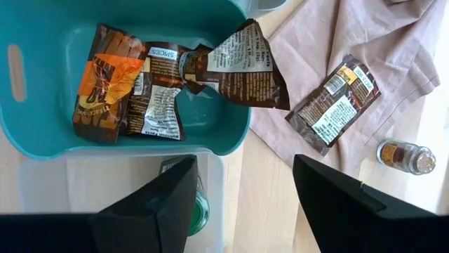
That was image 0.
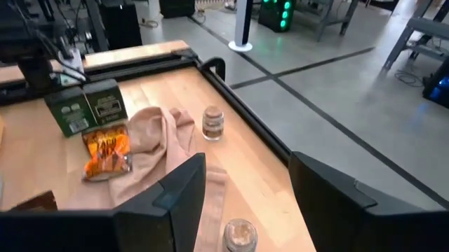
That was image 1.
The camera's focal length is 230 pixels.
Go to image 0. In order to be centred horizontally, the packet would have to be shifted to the left.
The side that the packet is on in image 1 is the left.
